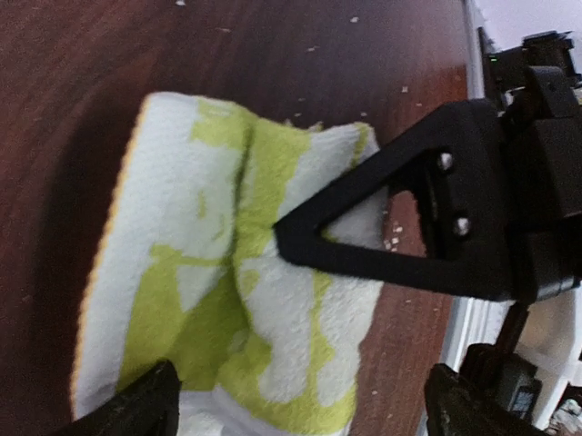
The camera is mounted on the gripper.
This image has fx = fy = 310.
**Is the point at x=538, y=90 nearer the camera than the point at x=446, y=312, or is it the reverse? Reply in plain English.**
The point at x=538, y=90, I think.

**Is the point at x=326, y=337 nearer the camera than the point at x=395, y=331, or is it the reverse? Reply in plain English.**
The point at x=326, y=337, I think.

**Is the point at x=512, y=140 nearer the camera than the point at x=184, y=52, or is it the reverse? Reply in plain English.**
The point at x=512, y=140, I think.

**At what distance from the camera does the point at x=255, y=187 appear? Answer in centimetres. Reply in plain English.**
9.8 centimetres from the camera.

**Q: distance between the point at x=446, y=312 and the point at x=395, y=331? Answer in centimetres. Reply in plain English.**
I'd say 7.7 centimetres.

